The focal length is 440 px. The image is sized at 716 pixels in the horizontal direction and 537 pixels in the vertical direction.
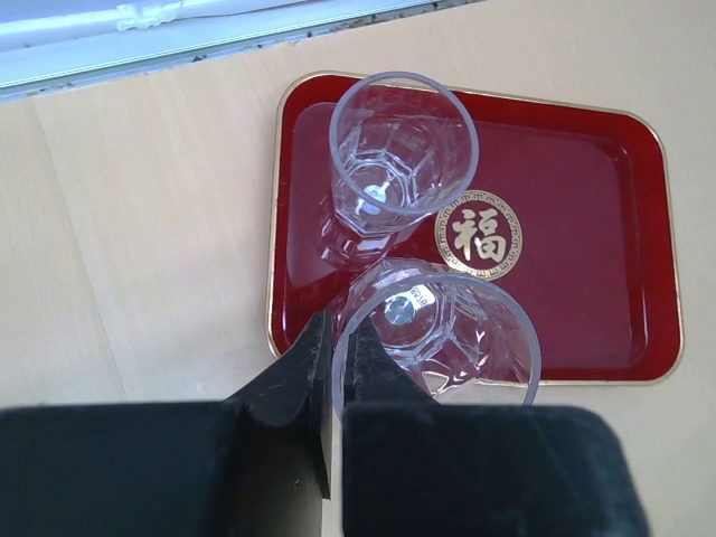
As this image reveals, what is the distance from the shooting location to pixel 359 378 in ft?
0.293

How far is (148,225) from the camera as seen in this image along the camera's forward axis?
0.226 m

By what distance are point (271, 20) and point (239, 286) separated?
0.172 metres

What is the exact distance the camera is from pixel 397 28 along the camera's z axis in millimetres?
274

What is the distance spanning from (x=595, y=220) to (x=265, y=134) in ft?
0.683

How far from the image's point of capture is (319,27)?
11.07 inches

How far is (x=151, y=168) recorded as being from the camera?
231 millimetres

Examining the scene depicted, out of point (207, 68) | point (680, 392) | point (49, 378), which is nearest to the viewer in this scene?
point (49, 378)

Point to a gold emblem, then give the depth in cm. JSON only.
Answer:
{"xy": [480, 235], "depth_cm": 25.8}

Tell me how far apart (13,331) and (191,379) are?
8.6cm

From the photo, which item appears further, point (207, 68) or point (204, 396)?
point (207, 68)

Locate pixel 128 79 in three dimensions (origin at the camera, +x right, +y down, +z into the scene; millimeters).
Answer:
(-127, -106, 236)

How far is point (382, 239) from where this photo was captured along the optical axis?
9.63 inches

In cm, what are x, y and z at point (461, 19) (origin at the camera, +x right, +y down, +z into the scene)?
(6.6, -16.7, 28.4)

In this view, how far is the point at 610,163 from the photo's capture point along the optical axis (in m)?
0.282

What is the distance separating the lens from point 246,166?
0.788ft

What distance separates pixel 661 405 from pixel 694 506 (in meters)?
0.060

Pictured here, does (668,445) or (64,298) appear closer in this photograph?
(64,298)
